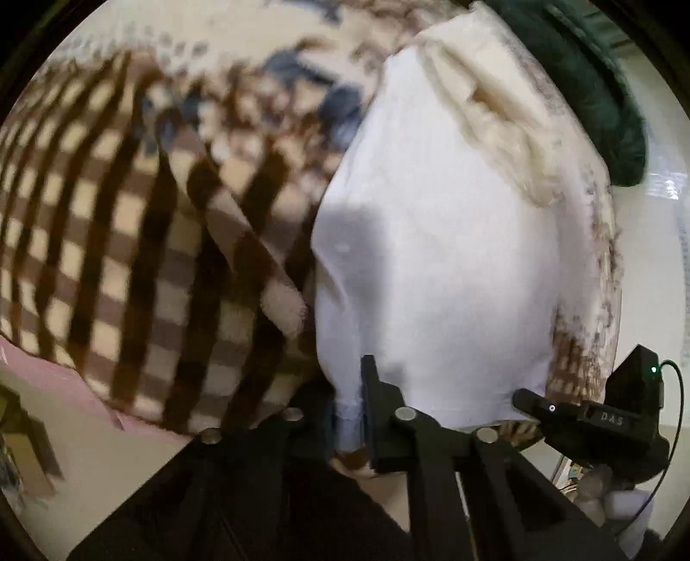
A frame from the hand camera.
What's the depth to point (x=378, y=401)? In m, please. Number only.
0.088
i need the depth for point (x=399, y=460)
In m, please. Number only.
0.063
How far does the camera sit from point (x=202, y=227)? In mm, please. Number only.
110
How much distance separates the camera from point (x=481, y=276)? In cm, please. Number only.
16.8
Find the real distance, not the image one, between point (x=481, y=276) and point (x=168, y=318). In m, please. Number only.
0.191
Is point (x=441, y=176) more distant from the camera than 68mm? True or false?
true
